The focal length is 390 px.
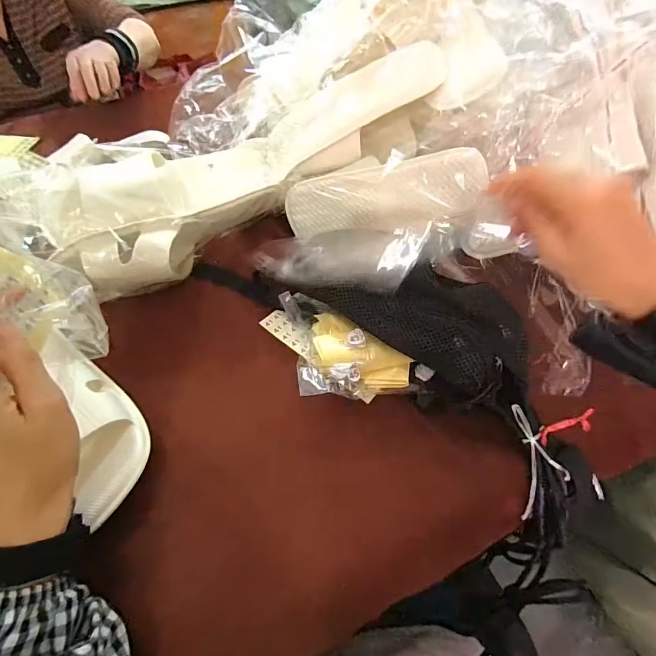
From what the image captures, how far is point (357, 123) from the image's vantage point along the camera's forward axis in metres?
0.456

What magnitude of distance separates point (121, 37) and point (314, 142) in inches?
23.51

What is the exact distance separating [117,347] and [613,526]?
2.985 feet

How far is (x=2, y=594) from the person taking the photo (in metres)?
0.215

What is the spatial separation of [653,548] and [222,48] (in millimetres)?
1186

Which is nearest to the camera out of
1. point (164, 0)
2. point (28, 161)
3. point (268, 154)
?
point (268, 154)

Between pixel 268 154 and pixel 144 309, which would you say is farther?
pixel 268 154

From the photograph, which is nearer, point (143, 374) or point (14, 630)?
point (14, 630)

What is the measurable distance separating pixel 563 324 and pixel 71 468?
401 mm

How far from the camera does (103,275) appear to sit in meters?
0.401

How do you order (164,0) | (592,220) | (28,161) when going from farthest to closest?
1. (164,0)
2. (28,161)
3. (592,220)

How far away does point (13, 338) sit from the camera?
219 mm

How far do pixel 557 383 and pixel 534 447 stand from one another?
6.2cm

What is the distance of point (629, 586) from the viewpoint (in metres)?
0.809

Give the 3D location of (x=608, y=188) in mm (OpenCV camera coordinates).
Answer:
(183, -91, 256)

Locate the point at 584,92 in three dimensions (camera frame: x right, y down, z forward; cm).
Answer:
(24.6, -22.6, 37.6)

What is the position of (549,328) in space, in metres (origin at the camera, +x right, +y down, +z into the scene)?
(0.206, 0.001, 0.366)

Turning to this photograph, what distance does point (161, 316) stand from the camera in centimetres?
46.1

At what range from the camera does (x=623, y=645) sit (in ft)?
2.630

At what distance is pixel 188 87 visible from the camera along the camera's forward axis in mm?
657

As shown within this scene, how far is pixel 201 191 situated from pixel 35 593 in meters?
0.437

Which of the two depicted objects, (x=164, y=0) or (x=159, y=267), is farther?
(x=164, y=0)

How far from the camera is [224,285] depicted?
506 millimetres
